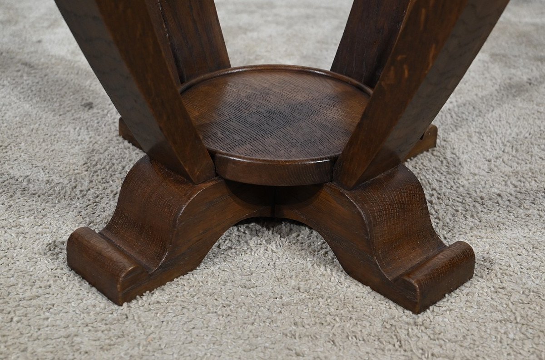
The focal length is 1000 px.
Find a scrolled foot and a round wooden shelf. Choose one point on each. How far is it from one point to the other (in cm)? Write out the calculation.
Scrolled foot: pixel (160, 229), depth ≈ 133.8 cm
Round wooden shelf: pixel (275, 120), depth ≈ 142.9 cm
Difference in the image plane ≈ 21.6 cm
Depth difference = 142.9 - 133.8 = 9.1 cm
Total distance = √(difference in the image plane² + depth difference²) = √(21.6² + 9.1²) = 23.4 cm
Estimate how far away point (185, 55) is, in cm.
158.0
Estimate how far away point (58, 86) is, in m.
1.965
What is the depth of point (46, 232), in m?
1.451
